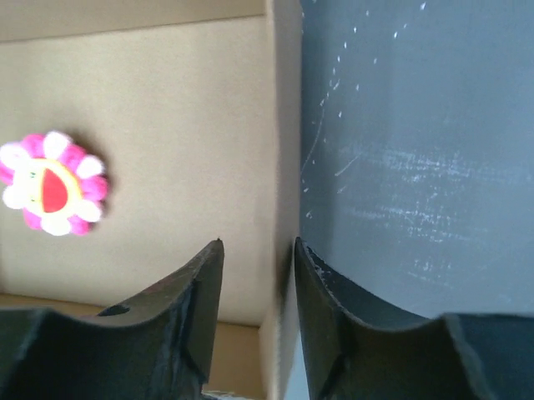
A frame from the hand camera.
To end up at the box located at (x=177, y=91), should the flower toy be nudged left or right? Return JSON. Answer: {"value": "right"}
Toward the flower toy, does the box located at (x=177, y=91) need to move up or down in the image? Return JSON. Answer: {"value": "down"}
